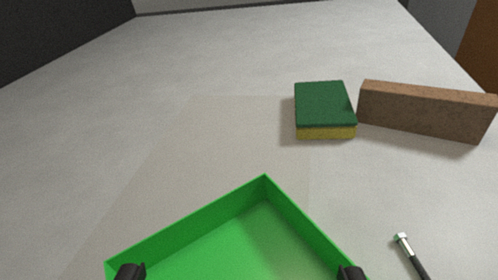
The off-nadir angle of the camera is 51°.
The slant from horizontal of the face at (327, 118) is 0°.
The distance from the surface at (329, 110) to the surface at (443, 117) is 0.12 m.
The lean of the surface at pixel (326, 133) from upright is 1°.
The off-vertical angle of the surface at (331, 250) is 1°.
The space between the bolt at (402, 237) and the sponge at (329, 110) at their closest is 0.13 m.
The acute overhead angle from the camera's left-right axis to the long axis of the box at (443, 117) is 31°.
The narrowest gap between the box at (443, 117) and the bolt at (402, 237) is 0.15 m.
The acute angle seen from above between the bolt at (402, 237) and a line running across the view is 83°.
